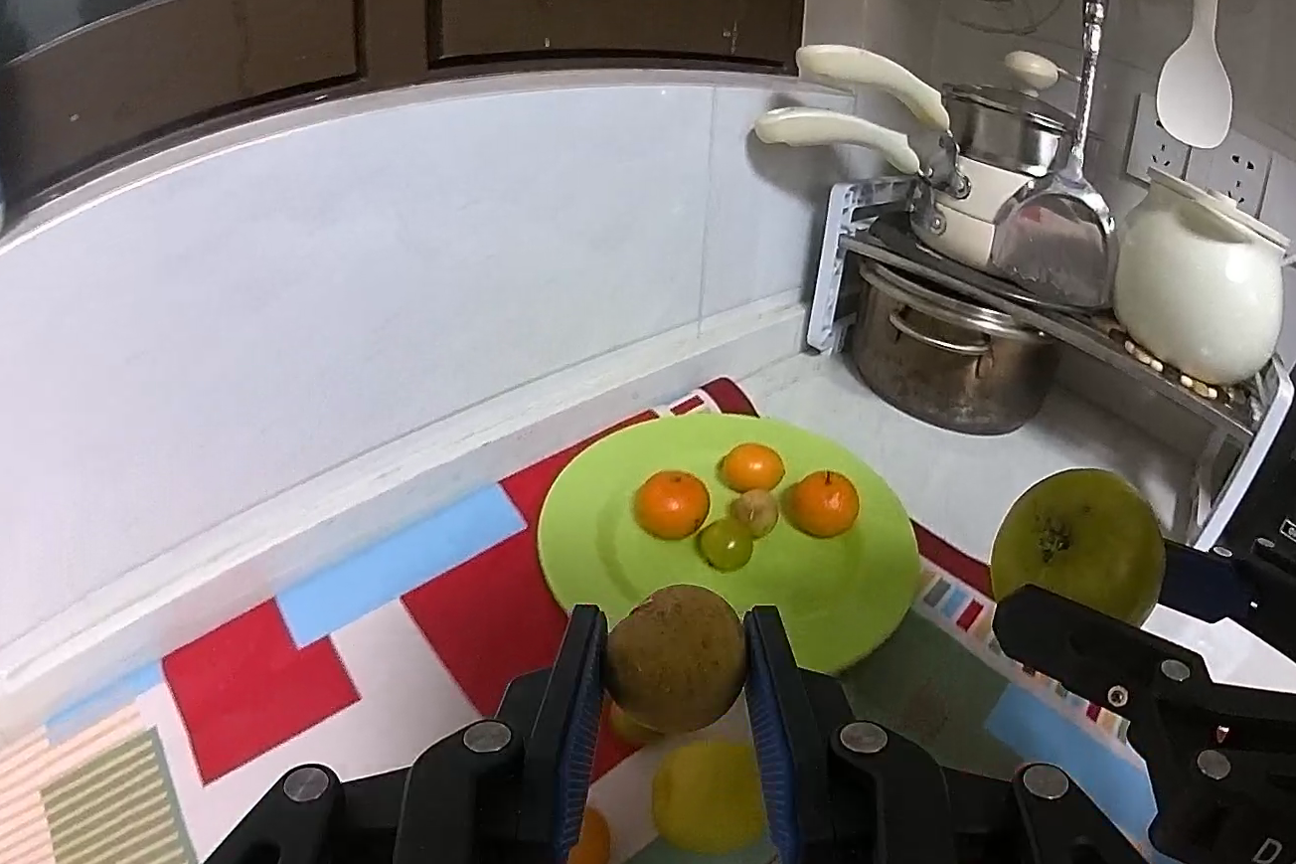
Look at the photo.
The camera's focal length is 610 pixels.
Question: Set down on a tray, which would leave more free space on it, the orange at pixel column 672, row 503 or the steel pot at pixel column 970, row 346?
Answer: the orange

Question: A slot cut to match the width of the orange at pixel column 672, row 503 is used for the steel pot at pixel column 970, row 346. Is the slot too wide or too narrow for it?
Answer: too narrow

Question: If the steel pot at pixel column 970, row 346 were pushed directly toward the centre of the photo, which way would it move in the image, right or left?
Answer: left

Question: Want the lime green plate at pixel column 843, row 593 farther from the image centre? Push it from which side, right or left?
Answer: left

